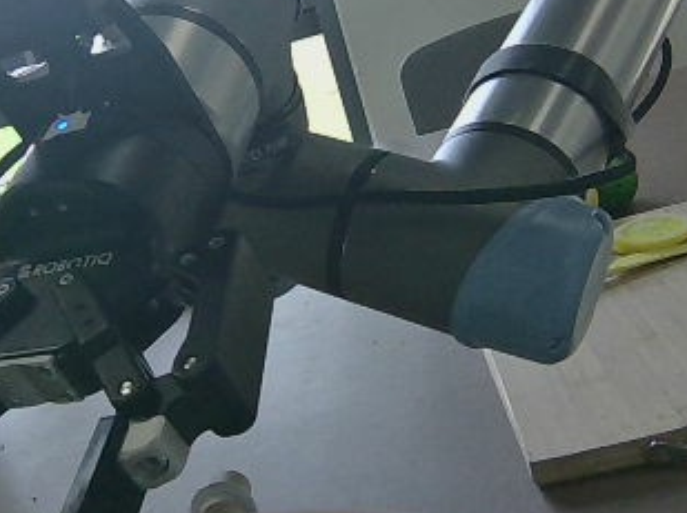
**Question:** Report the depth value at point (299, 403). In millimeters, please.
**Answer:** about 740 millimeters

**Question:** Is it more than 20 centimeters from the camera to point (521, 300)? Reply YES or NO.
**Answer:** YES

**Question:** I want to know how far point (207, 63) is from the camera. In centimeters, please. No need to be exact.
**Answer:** about 38 centimeters

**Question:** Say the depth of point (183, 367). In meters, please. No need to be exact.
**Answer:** about 0.29 meters

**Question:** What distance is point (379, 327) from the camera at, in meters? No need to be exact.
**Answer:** about 0.83 meters

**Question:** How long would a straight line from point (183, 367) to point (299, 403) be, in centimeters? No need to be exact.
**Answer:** about 46 centimeters

